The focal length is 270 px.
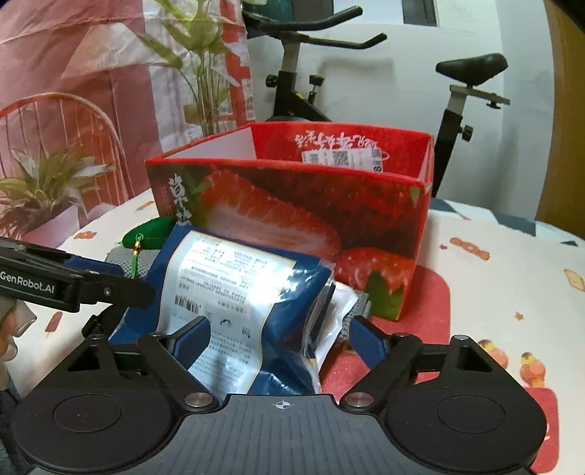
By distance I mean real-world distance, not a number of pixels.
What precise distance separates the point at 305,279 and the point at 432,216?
31.4cm

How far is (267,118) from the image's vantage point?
3.289 feet

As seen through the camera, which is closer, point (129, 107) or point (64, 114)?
point (64, 114)

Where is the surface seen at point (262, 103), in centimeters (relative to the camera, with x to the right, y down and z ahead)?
(-7.0, -61.7, 99.0)

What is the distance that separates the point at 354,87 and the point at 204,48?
26.27 inches

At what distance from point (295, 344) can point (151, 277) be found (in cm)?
12.5

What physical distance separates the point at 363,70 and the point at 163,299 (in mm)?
1163

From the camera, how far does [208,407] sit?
54 millimetres

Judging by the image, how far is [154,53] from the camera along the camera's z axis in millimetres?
475

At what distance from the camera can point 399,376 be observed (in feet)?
0.21

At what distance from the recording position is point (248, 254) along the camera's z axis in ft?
0.61

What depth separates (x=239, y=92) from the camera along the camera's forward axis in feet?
2.51

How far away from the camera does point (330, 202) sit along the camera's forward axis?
195 millimetres

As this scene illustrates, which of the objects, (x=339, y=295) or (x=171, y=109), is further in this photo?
(x=171, y=109)

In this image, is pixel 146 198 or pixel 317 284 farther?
pixel 146 198

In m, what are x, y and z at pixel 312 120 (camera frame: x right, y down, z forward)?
(0.118, -0.483, 0.888)

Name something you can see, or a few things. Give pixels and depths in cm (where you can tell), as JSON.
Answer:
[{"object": "red chair", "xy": [73, 106], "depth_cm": 36.5}, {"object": "exercise bike", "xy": [293, 91], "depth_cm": 85.2}, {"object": "box", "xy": [293, 219], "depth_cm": 22.1}, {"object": "red mat", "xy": [432, 303], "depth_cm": 23.4}, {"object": "potted plant", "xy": [32, 189]}]

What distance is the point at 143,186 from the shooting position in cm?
59.5
